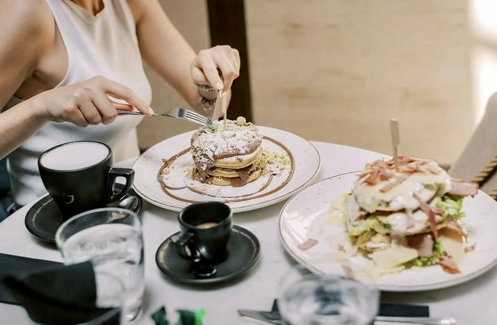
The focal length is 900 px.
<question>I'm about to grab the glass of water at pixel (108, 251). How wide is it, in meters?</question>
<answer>~0.087 meters</answer>
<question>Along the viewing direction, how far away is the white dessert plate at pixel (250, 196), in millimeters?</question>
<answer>~1136 millimeters</answer>
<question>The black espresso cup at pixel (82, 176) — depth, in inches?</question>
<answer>~41.6 inches</answer>
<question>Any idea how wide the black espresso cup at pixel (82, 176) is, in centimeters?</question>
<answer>~9.0 centimeters</answer>
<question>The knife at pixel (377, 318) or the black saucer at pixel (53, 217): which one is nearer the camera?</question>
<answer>the knife</answer>
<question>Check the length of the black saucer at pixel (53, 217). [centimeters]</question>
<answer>~14.5 centimeters</answer>
